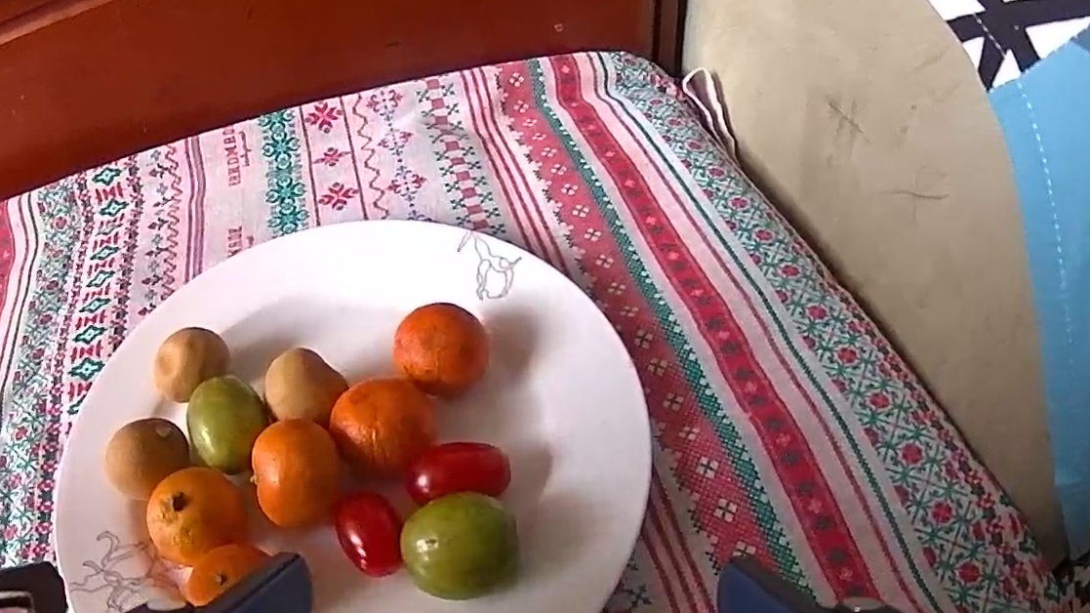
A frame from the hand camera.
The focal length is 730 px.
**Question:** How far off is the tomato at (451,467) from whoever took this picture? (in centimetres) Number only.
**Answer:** 21.2

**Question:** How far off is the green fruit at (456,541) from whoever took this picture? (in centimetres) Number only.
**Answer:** 18.8

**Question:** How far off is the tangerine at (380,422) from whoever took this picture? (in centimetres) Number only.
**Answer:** 21.5

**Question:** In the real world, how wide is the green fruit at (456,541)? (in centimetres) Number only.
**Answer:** 3.2

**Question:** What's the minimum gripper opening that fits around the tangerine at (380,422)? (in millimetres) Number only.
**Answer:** 31

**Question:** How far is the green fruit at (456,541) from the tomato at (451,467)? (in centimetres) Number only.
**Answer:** 3.0

